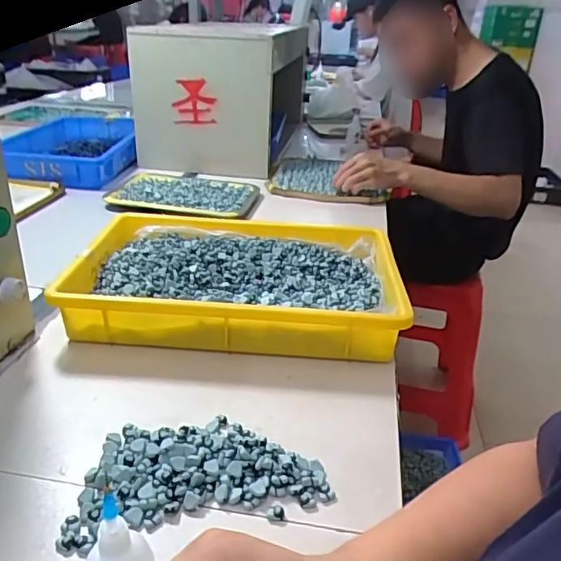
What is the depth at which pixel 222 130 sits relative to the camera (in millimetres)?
1142

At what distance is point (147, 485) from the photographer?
1.255 feet

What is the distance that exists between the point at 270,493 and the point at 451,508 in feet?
0.46

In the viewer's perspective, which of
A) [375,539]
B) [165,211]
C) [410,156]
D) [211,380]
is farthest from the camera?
[410,156]

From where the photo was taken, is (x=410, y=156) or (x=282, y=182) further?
(x=410, y=156)

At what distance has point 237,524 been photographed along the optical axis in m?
0.38

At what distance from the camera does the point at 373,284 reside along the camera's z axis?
2.129 ft

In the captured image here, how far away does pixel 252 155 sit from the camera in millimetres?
1201

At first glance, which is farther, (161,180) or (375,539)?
(161,180)

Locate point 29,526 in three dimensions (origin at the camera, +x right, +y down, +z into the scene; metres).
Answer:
(-0.172, 0.169, 0.361)

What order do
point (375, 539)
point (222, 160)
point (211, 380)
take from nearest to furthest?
point (375, 539) < point (211, 380) < point (222, 160)

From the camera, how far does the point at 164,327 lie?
539mm

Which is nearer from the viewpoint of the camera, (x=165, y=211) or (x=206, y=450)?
(x=206, y=450)

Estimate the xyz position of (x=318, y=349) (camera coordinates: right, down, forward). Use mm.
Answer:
(39, 72, 546)

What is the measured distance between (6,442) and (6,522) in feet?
0.27

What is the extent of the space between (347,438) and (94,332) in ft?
0.94

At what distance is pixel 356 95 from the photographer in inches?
74.42

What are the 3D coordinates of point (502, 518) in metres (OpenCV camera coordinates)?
(0.123, 0.132, 0.292)

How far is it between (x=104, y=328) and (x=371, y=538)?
368mm

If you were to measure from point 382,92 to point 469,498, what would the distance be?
240.3 cm

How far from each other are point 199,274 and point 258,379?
0.19 meters

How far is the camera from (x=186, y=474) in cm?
39.2

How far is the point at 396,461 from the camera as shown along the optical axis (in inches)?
16.88
